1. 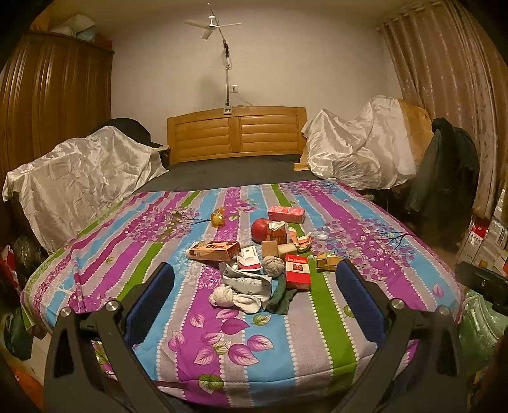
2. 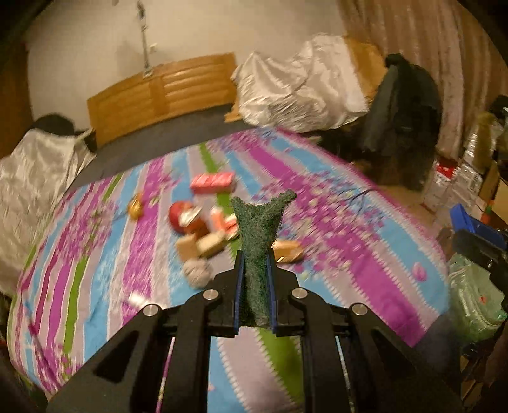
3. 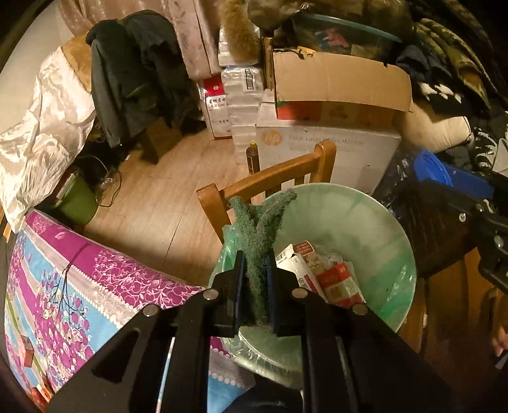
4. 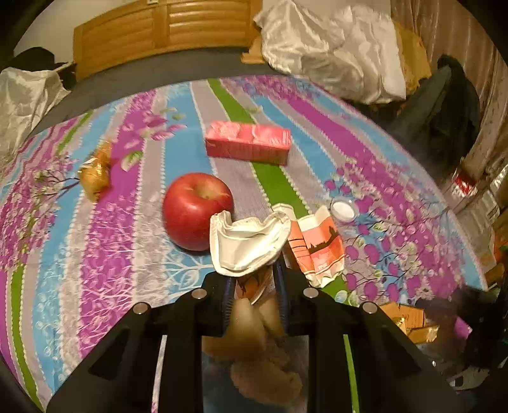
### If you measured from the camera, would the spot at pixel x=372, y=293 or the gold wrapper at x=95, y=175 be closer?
The spot at pixel x=372, y=293

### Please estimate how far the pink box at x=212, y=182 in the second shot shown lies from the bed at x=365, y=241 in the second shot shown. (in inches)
17.2 in

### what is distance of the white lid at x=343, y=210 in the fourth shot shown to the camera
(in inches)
9.9 in

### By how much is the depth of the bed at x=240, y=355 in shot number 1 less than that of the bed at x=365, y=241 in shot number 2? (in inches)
4.2 in

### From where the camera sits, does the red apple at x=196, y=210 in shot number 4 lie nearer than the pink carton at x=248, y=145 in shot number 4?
Yes

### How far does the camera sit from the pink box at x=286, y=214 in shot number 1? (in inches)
27.9 in

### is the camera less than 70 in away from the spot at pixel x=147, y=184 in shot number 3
Yes

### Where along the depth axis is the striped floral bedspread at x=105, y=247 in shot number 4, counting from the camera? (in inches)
7.1 in

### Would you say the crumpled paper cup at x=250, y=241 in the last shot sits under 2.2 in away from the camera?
No

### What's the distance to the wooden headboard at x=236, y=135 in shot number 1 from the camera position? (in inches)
75.8 in

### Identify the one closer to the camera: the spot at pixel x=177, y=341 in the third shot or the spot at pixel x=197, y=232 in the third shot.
The spot at pixel x=177, y=341 in the third shot

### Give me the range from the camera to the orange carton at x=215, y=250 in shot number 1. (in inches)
17.8 in

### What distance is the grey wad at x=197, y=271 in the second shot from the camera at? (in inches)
12.5 in

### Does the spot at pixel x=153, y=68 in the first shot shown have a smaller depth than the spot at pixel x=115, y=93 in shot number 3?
No

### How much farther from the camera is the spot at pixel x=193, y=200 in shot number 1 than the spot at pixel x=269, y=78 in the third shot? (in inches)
11.3 in

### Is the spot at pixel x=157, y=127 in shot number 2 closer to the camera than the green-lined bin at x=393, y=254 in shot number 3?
No

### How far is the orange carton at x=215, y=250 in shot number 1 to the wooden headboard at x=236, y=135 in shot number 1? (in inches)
67.5 in

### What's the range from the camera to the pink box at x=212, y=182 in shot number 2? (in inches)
22.1 in

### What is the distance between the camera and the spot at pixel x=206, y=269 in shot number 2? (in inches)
13.0 in

